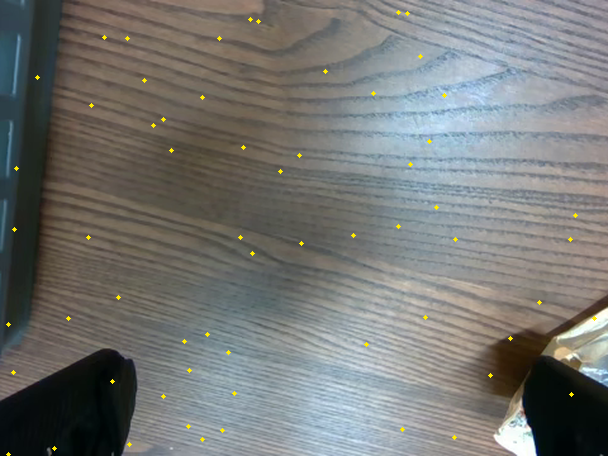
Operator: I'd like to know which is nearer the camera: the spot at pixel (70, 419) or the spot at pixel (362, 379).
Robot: For the spot at pixel (70, 419) versus the spot at pixel (362, 379), closer to the camera is the spot at pixel (70, 419).
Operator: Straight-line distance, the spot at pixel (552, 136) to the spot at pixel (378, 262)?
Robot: From the spot at pixel (552, 136) to the spot at pixel (378, 262) it is 11.8cm.
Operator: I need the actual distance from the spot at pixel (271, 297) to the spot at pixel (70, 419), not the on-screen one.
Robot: The straight-line distance between the spot at pixel (271, 297) and the spot at pixel (70, 419) is 17.2cm.
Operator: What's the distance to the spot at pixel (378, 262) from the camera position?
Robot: The camera is separated from the spot at pixel (378, 262) by 23.9cm.
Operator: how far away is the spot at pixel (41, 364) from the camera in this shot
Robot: The estimated depth of the spot at pixel (41, 364) from the camera is 27.0cm.
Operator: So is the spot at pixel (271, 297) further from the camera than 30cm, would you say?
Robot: Nope
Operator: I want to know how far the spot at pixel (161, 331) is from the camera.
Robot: The distance between the lens and the spot at pixel (161, 331) is 25.9cm.
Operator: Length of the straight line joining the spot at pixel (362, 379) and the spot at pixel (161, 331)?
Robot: The spot at pixel (362, 379) and the spot at pixel (161, 331) sit about 12.9cm from each other.
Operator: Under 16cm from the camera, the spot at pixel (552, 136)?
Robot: Nope
